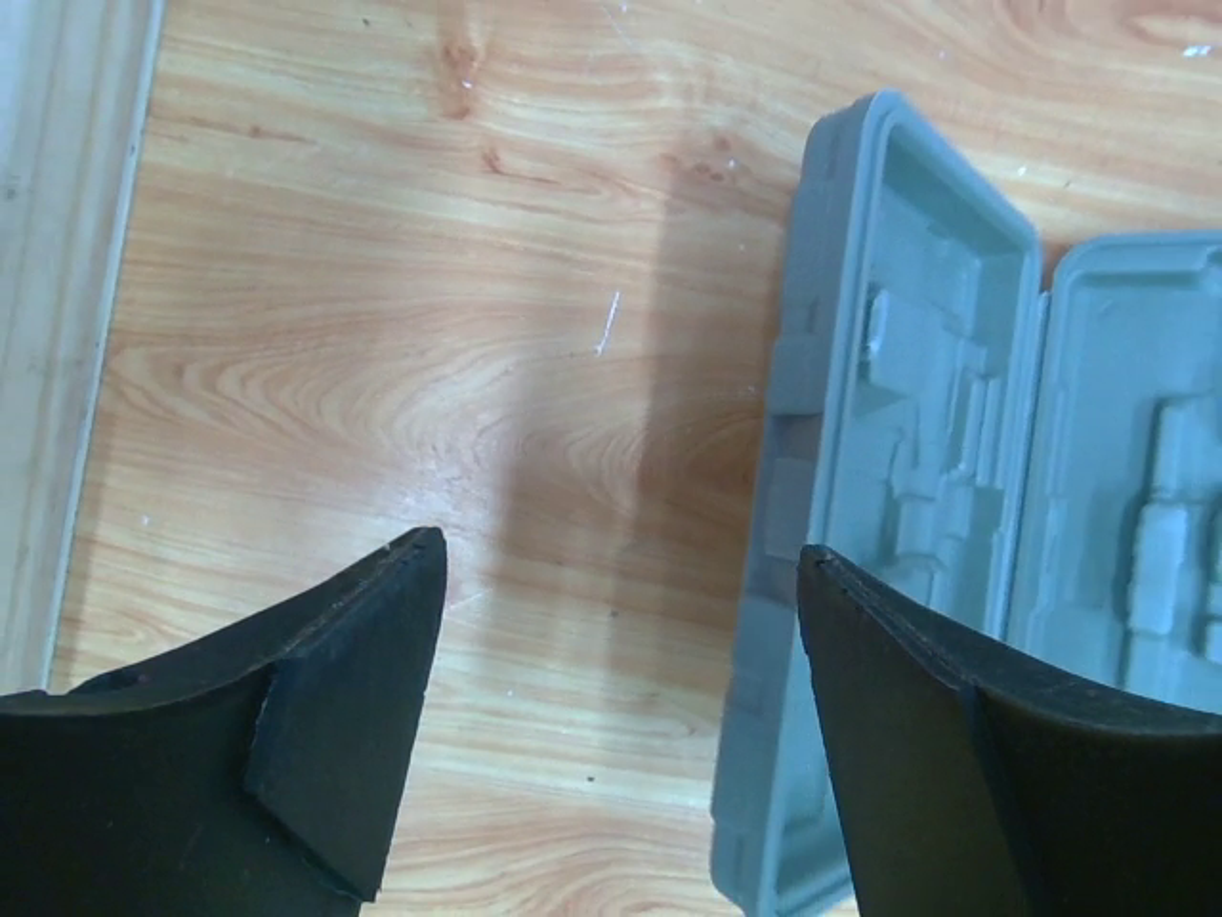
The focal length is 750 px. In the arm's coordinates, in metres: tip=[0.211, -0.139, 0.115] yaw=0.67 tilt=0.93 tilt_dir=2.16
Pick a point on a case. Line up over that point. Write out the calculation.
Case: at (1003, 444)
Going straight down, the gripper lands at: (590, 535)
Error right in the image ≈ 0.134 m
Error up in the image ≈ 0.033 m
Image right, in the arm's axes = (cos(yaw), sin(yaw)) = (cos(0.67), sin(0.67)) = (0.784, 0.621)
Image up, in the arm's axes = (-sin(yaw), cos(yaw)) = (-0.621, 0.784)
Move = error right × image right + error up × image up = 0.134 × (0.784, 0.621) + 0.033 × (-0.621, 0.784) = (0.085, 0.109) m
New position = tip + move = (0.211, -0.139) + (0.085, 0.109) = (0.296, -0.030) m
Length of the move = √(0.085² + 0.109²) = 0.138 m
Already lined up (within 0.02 m)? 0.138 ≥ 0.02, so no
